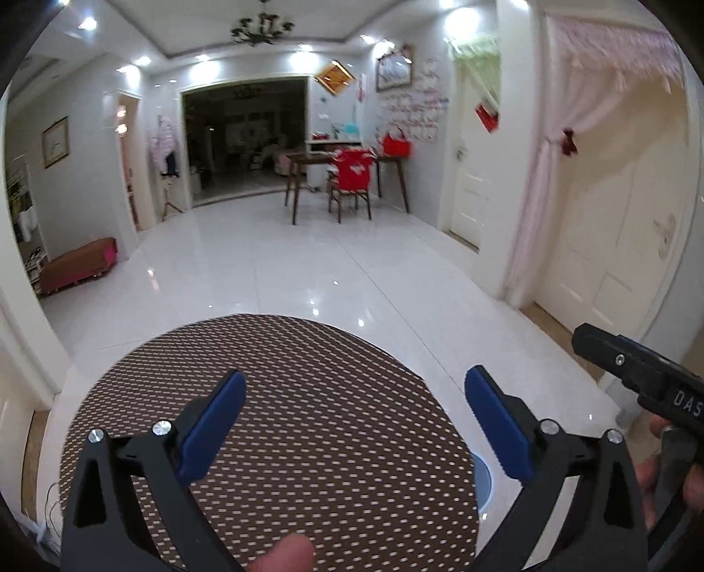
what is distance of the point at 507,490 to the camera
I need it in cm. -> 71 cm.
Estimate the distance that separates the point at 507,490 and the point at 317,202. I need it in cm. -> Best guess: 378 cm.
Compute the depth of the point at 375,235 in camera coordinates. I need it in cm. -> It's roughly 267 cm from the lens.
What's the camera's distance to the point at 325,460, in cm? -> About 24 cm.
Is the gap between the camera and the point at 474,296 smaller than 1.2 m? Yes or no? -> no
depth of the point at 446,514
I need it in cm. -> 19 cm from the camera.
